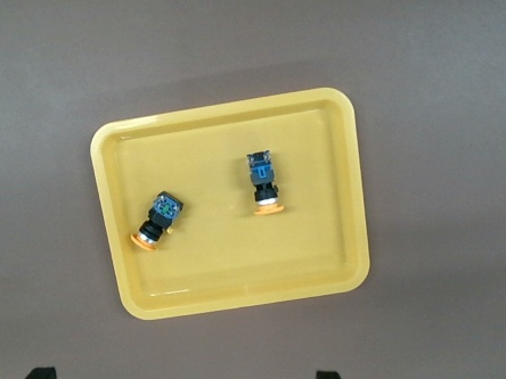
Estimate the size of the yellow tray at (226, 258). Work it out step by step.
Actual size: about 33.2 cm
Edge pixels: (106, 226), (360, 185)
Apparent size = sqrt((360 - 106)^2 + (226 - 185)^2) = 257 px
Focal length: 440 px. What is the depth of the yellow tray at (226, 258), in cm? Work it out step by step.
Depth = focal length * actual size / apparent size = 440 * 33.2 / 257 = 56.8 cm
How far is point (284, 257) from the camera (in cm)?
60.3
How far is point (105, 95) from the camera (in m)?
0.57
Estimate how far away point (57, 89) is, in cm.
57.1
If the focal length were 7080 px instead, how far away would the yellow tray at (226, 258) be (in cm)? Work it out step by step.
Depth = focal length * actual size / apparent size = 7080 * 33.2 / 257 = 914.6 cm
